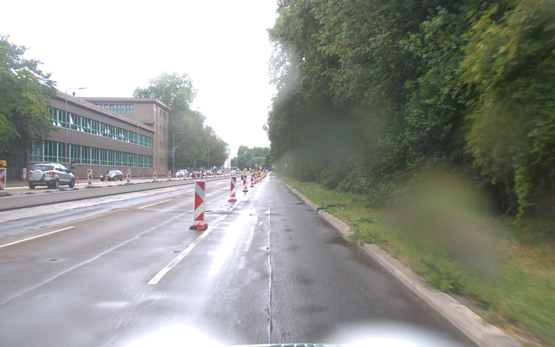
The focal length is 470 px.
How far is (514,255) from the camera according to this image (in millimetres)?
7687

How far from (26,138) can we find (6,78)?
24.2 ft

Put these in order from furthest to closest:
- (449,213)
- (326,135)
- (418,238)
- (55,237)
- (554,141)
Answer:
1. (326,135)
2. (449,213)
3. (55,237)
4. (418,238)
5. (554,141)

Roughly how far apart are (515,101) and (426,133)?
237 inches

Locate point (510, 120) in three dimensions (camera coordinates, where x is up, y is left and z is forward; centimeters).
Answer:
(80, -378, 773)

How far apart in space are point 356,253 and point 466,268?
3694 mm

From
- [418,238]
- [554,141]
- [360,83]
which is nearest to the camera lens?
[554,141]

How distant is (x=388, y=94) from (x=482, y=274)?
1019cm

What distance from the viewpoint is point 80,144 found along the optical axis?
213 ft

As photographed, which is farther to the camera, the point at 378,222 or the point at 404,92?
the point at 404,92

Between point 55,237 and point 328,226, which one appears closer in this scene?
point 55,237

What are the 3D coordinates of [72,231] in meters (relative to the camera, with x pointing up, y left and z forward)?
(-1.41, 5.14, 11.44)

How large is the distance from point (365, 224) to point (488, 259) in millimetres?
5082

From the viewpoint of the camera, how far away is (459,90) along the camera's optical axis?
11976mm

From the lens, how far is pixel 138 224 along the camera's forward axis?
13157 mm

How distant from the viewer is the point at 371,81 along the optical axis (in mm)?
16423

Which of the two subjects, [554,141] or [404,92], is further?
[404,92]

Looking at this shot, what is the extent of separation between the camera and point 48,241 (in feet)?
32.5

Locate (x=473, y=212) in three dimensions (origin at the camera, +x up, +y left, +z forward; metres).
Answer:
(-1.17, -5.56, 13.55)

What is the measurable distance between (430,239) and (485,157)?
1849mm

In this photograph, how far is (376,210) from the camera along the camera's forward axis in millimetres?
15346

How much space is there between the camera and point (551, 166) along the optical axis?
7485mm

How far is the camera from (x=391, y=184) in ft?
52.3
